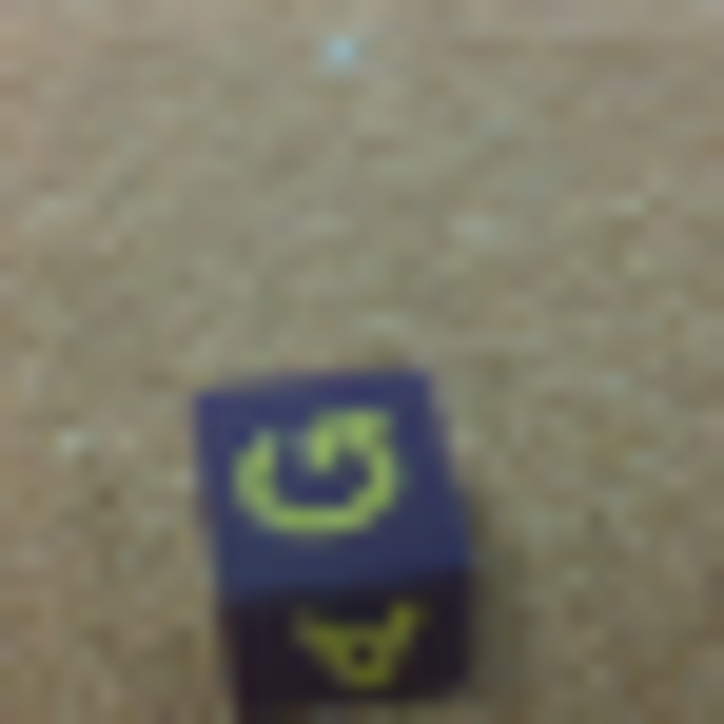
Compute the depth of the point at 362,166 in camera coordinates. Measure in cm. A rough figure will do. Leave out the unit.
36
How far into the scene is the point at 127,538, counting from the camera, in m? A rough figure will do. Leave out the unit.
0.31
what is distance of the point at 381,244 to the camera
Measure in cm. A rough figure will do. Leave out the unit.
35
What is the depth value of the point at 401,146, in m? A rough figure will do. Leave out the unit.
0.36
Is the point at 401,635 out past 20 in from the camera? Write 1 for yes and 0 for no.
0
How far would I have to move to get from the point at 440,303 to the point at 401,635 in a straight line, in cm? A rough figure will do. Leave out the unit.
8
